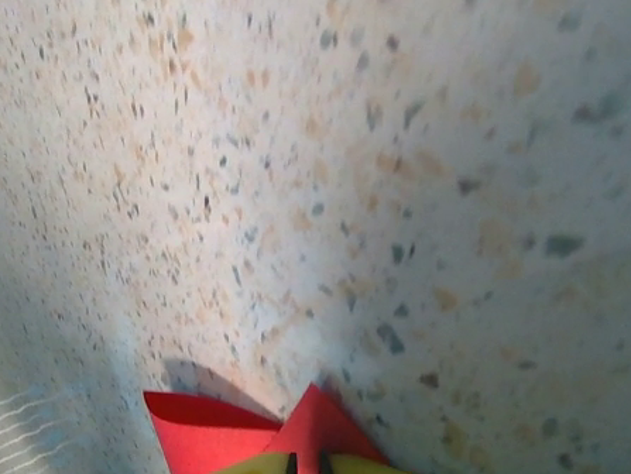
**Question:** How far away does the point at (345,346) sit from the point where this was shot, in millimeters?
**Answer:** approximately 84 mm

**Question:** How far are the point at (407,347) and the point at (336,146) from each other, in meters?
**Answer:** approximately 0.029 m

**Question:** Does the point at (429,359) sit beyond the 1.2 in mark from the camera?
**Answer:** yes

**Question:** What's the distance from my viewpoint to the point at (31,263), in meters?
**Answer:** approximately 0.205 m

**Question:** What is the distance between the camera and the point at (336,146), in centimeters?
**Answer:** approximately 7.5 cm

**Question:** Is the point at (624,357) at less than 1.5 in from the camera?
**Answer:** no

